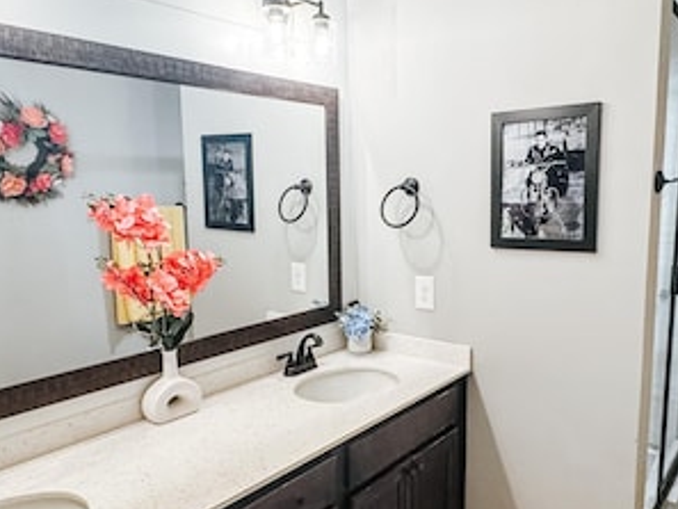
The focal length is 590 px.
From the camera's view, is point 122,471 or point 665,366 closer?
point 122,471

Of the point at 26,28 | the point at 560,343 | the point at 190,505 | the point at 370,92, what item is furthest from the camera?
the point at 370,92

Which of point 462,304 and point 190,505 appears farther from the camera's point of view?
point 462,304

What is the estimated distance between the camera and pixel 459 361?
223 centimetres

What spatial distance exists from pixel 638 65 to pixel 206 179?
4.55 feet

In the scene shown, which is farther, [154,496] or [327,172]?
[327,172]

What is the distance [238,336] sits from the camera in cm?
210

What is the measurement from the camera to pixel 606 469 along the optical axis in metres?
1.91

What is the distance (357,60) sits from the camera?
7.92ft

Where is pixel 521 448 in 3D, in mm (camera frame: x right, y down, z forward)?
(679, 717, 2107)

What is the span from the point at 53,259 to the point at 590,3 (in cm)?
173

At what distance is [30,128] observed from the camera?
1600mm

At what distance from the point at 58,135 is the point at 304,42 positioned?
0.94 m

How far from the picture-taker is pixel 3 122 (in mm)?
1553

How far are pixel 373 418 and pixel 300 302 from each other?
2.26 ft

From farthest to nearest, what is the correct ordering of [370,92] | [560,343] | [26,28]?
[370,92] > [560,343] > [26,28]

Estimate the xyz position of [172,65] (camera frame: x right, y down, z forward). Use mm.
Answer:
(-492, -566, 1864)

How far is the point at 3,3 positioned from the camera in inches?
60.6

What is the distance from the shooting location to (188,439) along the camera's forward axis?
168 centimetres

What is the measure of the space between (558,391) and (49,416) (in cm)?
158

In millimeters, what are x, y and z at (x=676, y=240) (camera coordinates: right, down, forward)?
(1541, -57, 2592)

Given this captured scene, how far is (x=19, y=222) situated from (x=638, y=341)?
180 centimetres

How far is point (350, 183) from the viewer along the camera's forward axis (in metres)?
2.47
